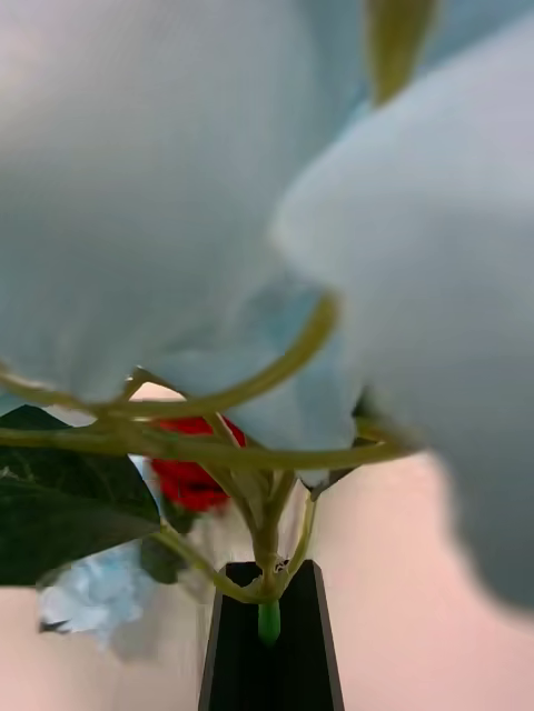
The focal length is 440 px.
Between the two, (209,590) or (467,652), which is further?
(209,590)

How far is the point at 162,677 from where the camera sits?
0.341 m

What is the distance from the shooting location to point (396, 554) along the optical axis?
281 millimetres

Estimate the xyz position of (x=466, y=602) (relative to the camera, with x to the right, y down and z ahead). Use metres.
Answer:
(0.121, 0.145, 0.256)

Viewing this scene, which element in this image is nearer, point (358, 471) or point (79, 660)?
point (358, 471)

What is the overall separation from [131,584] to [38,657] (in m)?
0.174

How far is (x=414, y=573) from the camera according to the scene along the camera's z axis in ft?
0.896

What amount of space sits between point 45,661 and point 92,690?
69mm

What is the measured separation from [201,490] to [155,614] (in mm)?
140

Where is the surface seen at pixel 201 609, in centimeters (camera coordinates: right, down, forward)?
(-4.6, 19.8, 34.0)

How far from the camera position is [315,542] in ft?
1.015

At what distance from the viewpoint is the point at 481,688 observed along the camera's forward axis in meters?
0.242

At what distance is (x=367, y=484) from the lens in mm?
302

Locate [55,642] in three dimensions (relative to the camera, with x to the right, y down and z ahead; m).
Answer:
(-0.194, 0.269, 0.406)

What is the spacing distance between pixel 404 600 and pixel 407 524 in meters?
0.045

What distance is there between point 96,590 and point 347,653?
7.27 inches

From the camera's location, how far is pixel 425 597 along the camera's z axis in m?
0.267

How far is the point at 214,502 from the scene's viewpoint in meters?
0.306

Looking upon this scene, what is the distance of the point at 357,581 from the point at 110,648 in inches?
9.24

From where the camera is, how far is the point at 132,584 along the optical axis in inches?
13.28

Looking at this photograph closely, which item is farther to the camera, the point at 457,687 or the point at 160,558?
the point at 160,558
